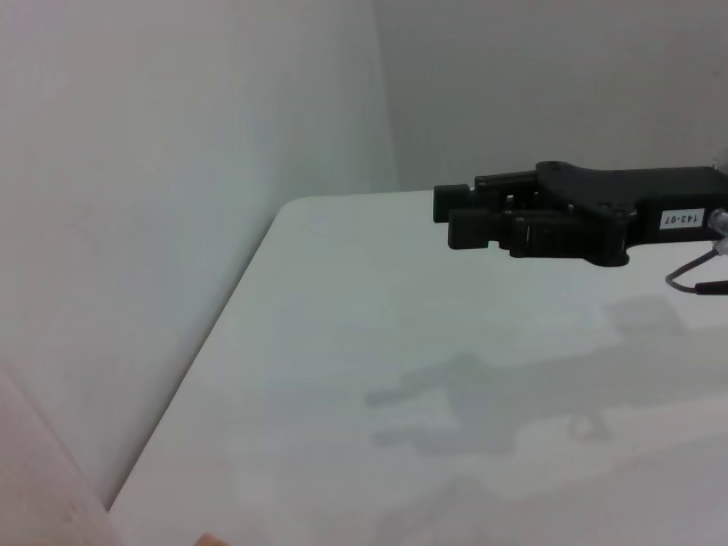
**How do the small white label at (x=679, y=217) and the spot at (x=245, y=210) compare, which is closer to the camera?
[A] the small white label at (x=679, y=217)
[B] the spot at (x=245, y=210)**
A

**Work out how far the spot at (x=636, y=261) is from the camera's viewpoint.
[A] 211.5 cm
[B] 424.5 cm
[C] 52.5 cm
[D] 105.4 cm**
C

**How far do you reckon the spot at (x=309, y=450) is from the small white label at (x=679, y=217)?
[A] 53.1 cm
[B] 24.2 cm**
B

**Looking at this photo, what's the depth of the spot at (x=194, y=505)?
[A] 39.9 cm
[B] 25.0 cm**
A

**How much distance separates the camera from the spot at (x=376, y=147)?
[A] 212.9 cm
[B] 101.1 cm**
B

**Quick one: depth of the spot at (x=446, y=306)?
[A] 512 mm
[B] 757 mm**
A

